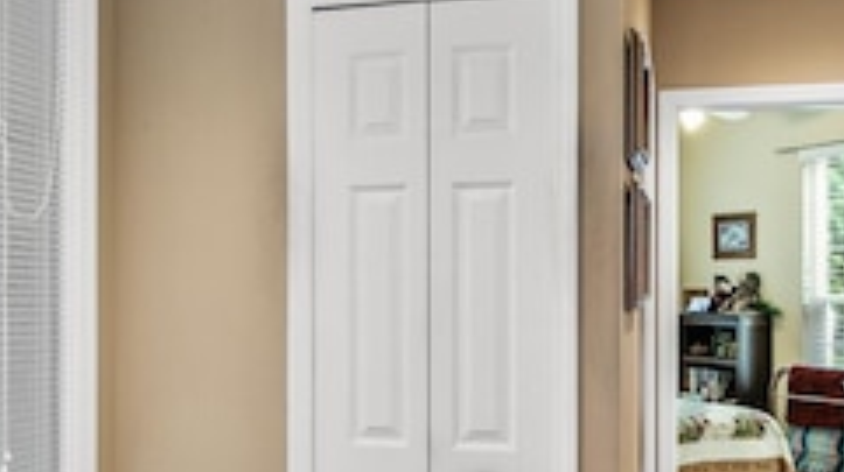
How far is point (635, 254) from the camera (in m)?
2.647
